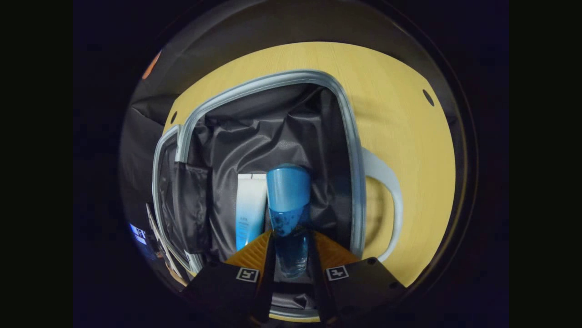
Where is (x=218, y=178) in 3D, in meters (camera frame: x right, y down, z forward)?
(-0.097, 0.001, 0.192)

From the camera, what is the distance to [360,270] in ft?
0.203

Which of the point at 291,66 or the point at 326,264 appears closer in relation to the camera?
the point at 326,264

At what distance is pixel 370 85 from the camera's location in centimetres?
16.0

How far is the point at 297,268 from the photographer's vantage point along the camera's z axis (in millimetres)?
120

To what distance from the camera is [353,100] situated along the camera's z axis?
0.576 feet

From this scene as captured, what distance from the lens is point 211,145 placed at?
20.0cm

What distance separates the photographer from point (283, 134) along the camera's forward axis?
161 millimetres

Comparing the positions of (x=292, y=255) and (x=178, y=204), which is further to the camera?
(x=178, y=204)

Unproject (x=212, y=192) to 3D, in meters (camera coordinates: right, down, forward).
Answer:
(-0.108, 0.023, 0.195)

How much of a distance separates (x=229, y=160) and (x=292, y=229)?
0.430 ft

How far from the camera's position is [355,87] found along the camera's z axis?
169mm

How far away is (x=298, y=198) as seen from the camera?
123 millimetres

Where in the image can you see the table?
[400,123]

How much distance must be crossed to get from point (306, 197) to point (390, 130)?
0.164 meters

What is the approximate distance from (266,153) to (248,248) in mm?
115

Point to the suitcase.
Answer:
[273, 82]

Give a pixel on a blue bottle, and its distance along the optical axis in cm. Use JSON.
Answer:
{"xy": [288, 191], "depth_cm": 12.2}

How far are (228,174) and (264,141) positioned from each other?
2.67 inches

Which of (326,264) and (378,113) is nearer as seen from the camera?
(326,264)
